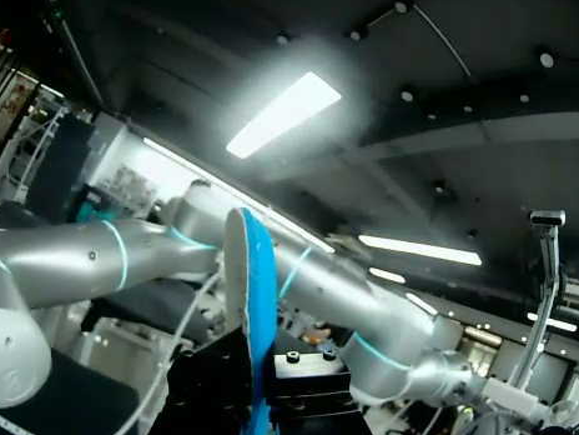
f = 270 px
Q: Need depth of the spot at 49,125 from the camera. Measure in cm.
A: 233.5
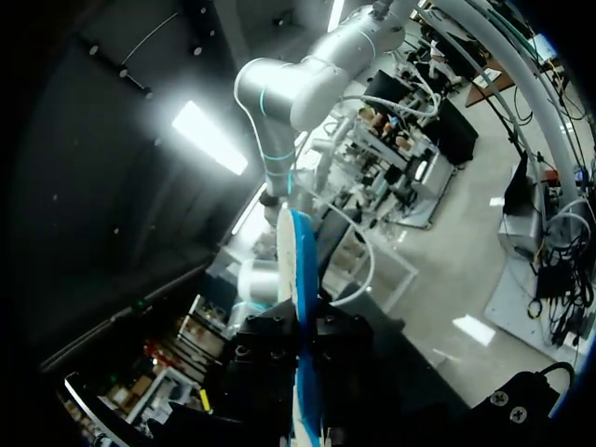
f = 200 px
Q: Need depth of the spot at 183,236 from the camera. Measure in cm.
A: 412.8
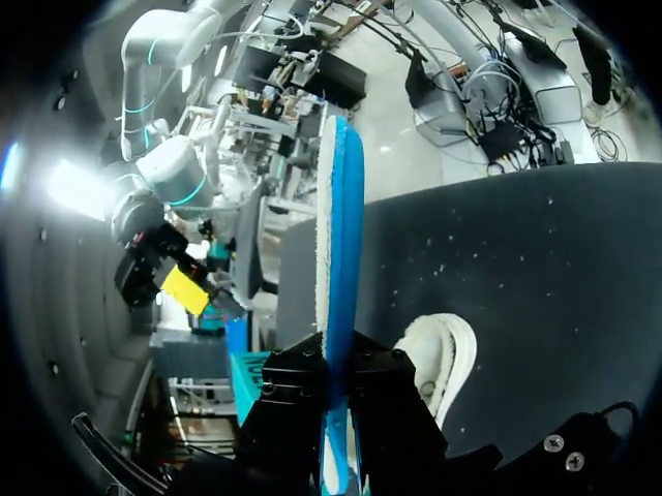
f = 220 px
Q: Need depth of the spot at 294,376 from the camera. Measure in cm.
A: 7.1
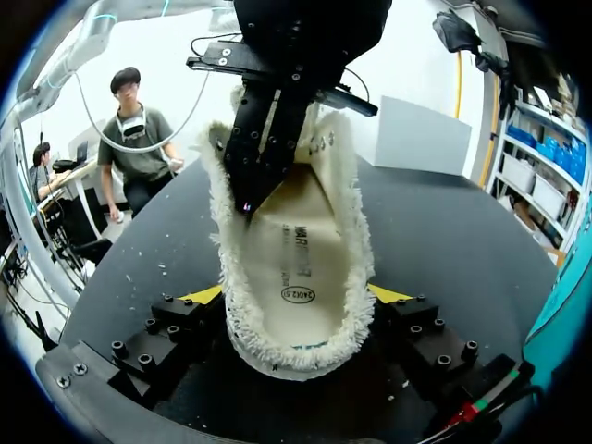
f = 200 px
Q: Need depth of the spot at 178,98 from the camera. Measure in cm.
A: 120.2
